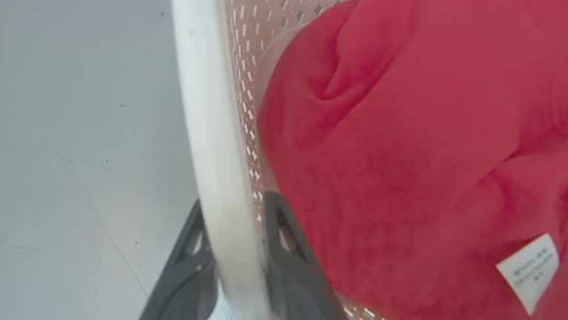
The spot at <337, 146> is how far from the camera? About 185mm
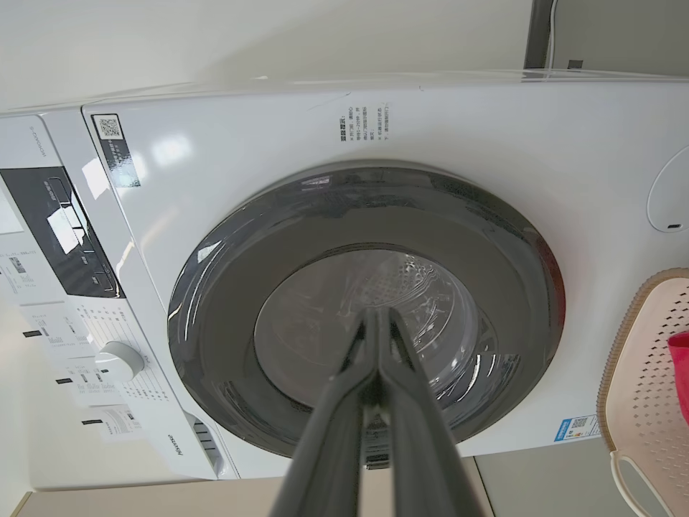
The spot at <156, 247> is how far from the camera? About 426mm
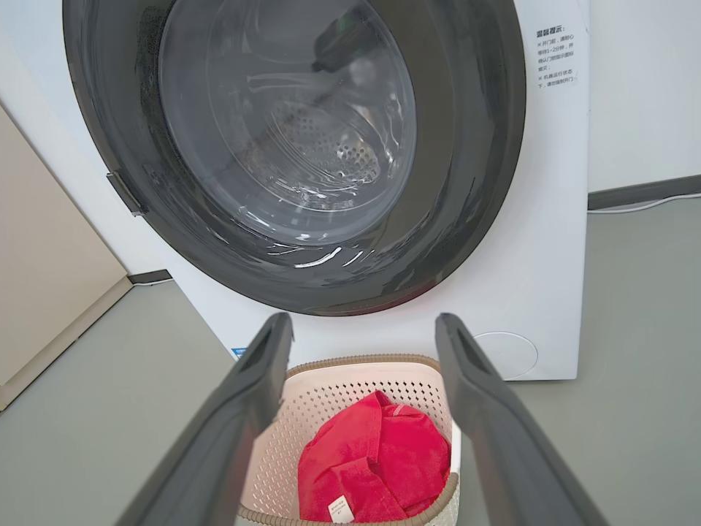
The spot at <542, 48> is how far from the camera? About 318mm
